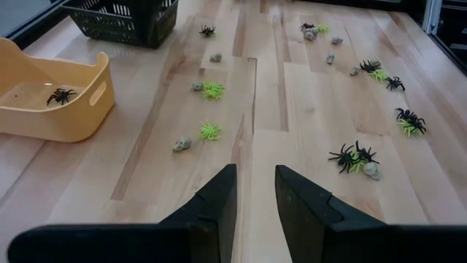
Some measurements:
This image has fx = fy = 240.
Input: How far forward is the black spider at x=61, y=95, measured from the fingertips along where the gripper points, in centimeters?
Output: Around 19.3cm.
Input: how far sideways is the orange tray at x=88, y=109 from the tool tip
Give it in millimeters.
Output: 160mm to the left.
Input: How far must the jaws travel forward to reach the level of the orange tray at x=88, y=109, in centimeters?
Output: Around 13.6cm.
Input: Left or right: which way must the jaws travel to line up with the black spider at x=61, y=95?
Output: Left.
